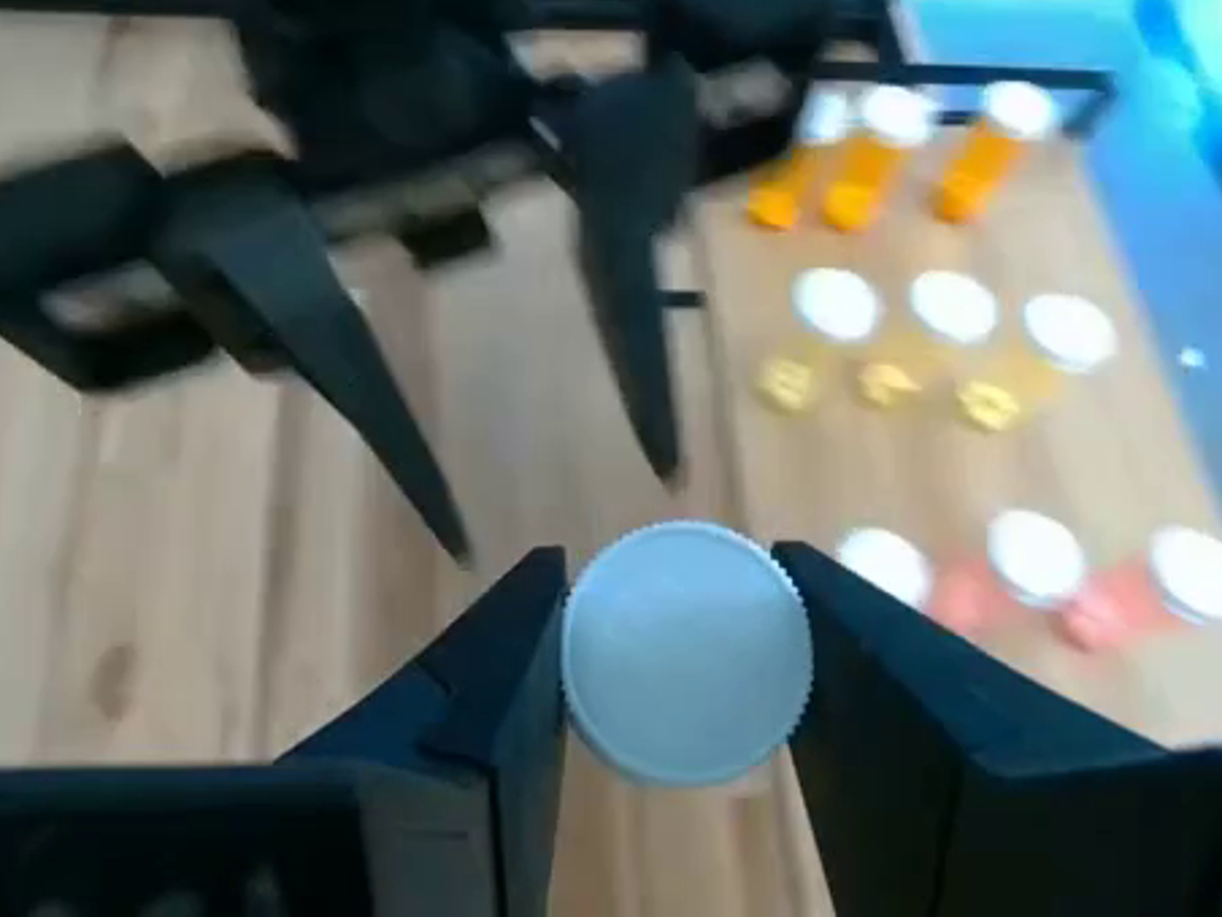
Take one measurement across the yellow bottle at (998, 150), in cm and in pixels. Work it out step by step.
Physical size ≈ 6.2 cm
Endpoints: (965, 220), (1031, 83)
Size in pixels = √((1031 - 965)² + (220 - 83)²) = 152 px
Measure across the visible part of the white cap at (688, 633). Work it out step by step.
Physical size ≈ 2.6 cm
Endpoints: (688, 523), (688, 785)
Size in pixels = 785 - 523 = 262 px
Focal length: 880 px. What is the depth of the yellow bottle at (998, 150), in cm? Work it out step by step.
Distance from the camera = focal length · physical size / size in pixels = 880 · 6.2 / 152 = 35.9 cm
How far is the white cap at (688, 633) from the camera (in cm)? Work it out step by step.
Distance from the camera = focal length · physical size / size in pixels = 880 · 2.6 / 262 = 8.7 cm
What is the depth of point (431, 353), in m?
0.504
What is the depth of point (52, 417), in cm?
46.0
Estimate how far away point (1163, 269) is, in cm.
171.5
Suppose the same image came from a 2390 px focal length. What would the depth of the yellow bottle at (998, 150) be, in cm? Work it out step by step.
Distance from the camera = focal length · physical size / size in pixels = 2390 · 6.2 / 152 = 97.5 cm
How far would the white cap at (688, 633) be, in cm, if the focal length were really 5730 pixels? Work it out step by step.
Distance from the camera = focal length · physical size / size in pixels = 5730 · 2.6 / 262 = 56.9 cm
